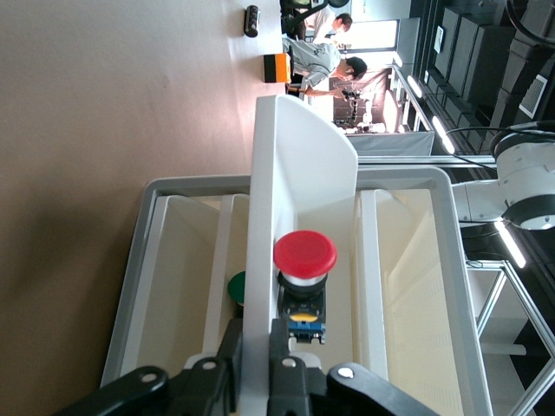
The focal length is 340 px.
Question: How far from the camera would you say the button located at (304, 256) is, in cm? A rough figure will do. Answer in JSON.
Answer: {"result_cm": 17}

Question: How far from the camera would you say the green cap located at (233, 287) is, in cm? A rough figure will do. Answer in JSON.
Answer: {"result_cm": 32}

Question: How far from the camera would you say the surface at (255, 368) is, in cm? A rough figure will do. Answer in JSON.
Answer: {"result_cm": 14}

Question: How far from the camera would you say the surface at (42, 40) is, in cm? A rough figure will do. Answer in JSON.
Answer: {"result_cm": 22}

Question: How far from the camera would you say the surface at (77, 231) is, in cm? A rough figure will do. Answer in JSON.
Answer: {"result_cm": 25}

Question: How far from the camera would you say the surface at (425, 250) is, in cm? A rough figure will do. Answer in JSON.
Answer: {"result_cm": 35}

